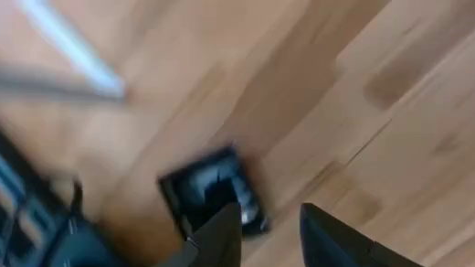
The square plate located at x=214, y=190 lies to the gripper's left.
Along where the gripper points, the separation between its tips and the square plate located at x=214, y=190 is 83 millimeters.
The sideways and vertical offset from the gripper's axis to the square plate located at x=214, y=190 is 33 millimeters to the left and 27 millimeters down.
